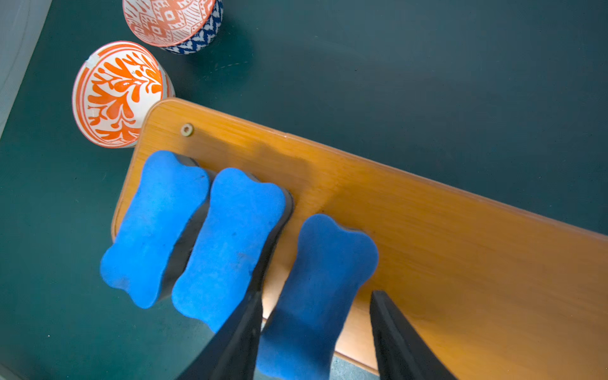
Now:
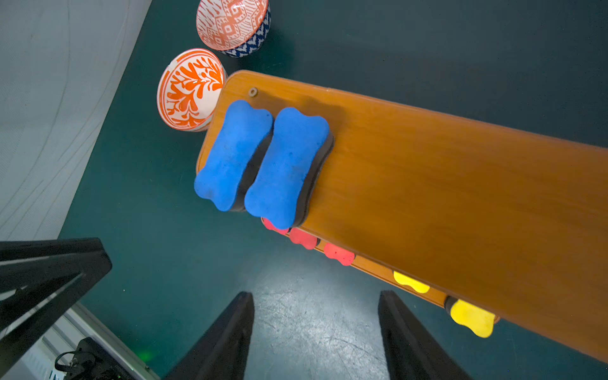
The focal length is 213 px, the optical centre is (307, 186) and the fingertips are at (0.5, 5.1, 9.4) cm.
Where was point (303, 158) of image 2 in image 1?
[251, 242]
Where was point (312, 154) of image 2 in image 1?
[264, 236]
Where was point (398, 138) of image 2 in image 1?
[372, 206]
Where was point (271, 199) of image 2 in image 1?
[209, 296]
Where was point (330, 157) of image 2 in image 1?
[290, 224]
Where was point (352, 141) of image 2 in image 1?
[317, 205]
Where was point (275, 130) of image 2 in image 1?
[212, 200]
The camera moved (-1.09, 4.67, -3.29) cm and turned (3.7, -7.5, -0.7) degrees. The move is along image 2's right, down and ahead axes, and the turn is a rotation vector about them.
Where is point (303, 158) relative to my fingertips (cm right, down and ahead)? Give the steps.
Match in image 1: (251, 242)
Lens distortion: small
Without the rotation = (251, 242) rotated by (-3.7, 7.5, 0.7) degrees = (278, 255)
Parallax in y = 255 − 158 = 97 px
Pixels from centre = 255 − 186 = 69 px
Depth = (focal length × move down − pixels from centre × move ahead) ÷ parallax = (213 × 4.67 − 69 × (-3.29)) ÷ 97 = (994.71 − (-227.01)) ÷ 97 = 1221.72 ÷ 97 = 12.6 cm
Right of the camera ≈ -0.3 cm
Down from the camera ≈ -1.5 cm
Offset = (right, down, depth) − fingertips = (-0.3, -1.5, 12.6) − (0.5, 5.1, 9.4) = (-0.8, -6.6, 3.2) cm
Would closing now pinch that exact spot? no
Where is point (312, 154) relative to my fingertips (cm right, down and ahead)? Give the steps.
Match in image 1: (264, 236)
Lens distortion: small
Without the rotation = (264, 236) rotated by (-3.7, 7.5, 0.7) degrees = (291, 249)
Parallax in y = 249 − 154 = 95 px
Pixels from centre = 249 − 186 = 63 px
Depth = (focal length × move down − pixels from centre × move ahead) ÷ parallax = (213 × 4.67 − 63 × (-3.29)) ÷ 95 = (994.71 − (-207.27)) ÷ 95 = 1201.98 ÷ 95 = 12.7 cm
Right of the camera = (x − centre x) × depth ÷ focal length = (312 − 307) × 12.7 ÷ 213 = 0.3 cm
Down from the camera = (y − centre y) × depth ÷ focal length = (154 − 186) × 12.7 ÷ 213 = -1.9 cm
Offset = (right, down, depth) − fingertips = (0.3, -1.9, 12.7) − (0.5, 5.1, 9.4) = (-0.2, -7.0, 3.3) cm
Would closing now pinch that exact spot? no
